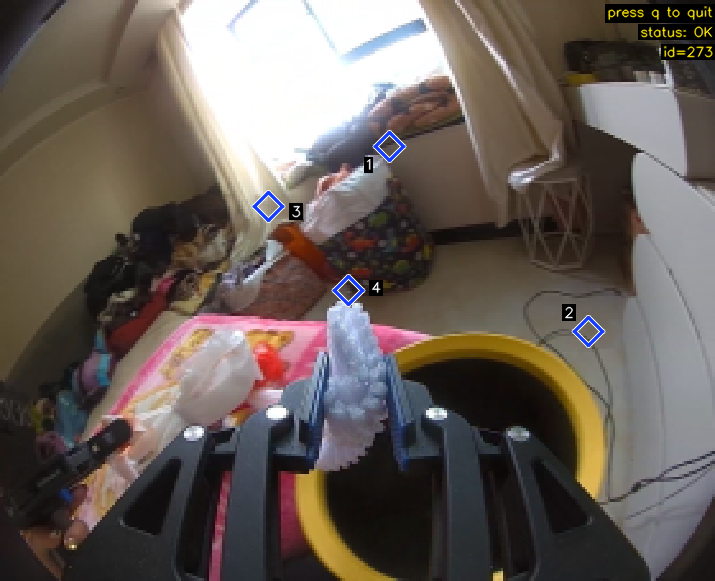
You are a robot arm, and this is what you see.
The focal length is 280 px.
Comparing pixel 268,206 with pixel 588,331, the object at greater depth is pixel 268,206.
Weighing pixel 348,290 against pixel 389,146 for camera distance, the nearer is pixel 389,146.
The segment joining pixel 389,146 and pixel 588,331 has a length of four feet.
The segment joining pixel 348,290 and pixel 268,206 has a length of three feet.
